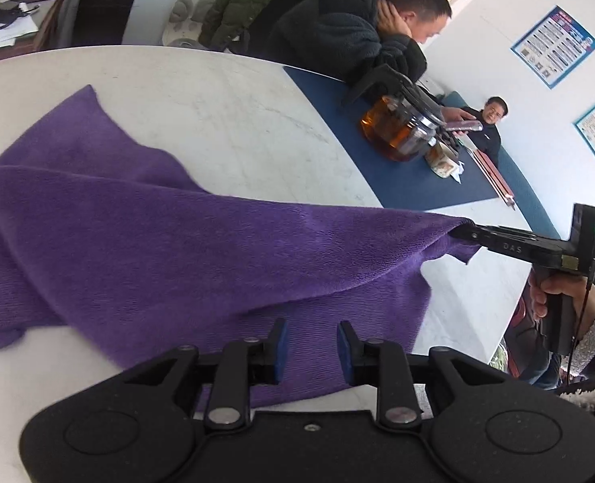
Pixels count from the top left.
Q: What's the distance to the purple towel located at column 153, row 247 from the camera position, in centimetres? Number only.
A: 22.3
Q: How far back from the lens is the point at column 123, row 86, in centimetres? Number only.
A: 30.3
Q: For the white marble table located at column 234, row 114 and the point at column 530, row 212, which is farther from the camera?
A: point at column 530, row 212
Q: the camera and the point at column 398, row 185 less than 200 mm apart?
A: No
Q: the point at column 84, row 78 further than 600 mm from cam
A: No
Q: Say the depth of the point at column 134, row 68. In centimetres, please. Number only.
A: 33.1
